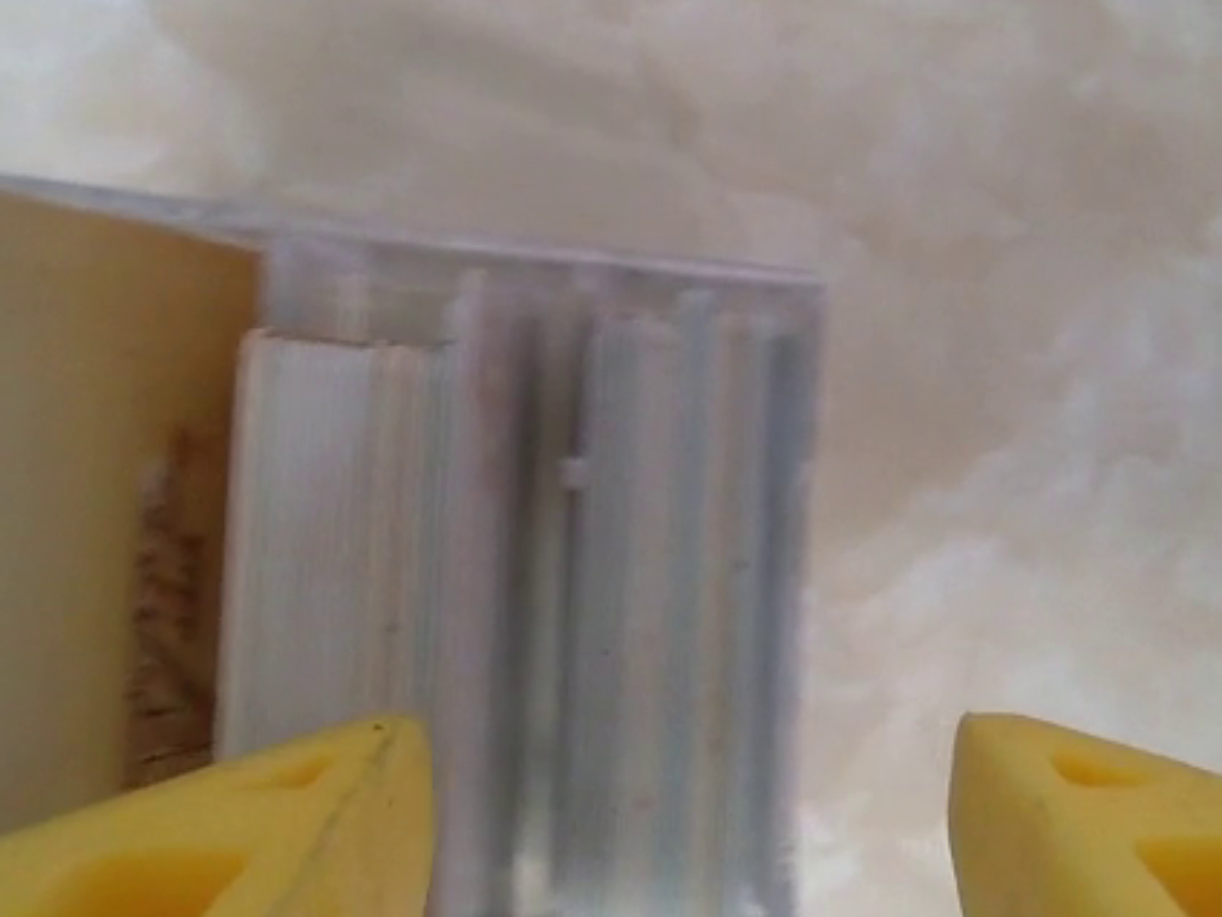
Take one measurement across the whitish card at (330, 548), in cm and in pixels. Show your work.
Real size ≈ 1.7 cm
Edges: (229, 542), (430, 555)
Apparent size = √((430 - 229)² + (555 - 542)²) = 201 px
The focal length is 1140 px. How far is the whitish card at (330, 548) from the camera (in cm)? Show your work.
Distance = focal length × real size / apparent size = 1140 × 1.7 / 201 = 9.6 cm
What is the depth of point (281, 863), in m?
0.067
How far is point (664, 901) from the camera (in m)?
0.122
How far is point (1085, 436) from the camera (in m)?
0.216
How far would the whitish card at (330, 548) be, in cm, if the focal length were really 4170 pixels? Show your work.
Distance = focal length × real size / apparent size = 4170 × 1.7 / 201 = 35.3 cm
